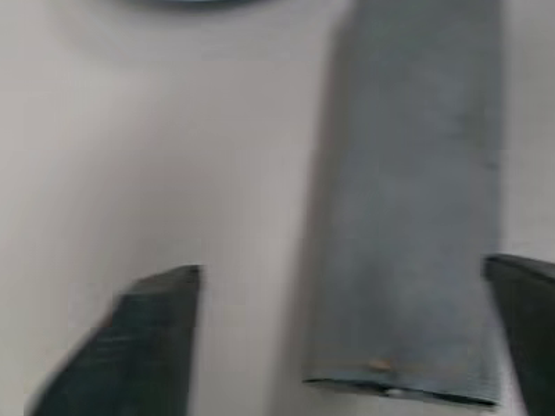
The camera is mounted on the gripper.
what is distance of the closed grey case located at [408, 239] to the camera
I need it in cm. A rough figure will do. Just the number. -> 17
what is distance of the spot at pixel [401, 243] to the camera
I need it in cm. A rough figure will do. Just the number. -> 17
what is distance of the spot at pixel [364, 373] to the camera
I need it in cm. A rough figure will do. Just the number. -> 16
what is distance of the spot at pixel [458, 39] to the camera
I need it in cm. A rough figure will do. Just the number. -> 19
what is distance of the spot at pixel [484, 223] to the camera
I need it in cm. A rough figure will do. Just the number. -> 17
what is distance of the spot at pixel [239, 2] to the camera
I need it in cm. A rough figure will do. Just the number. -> 25
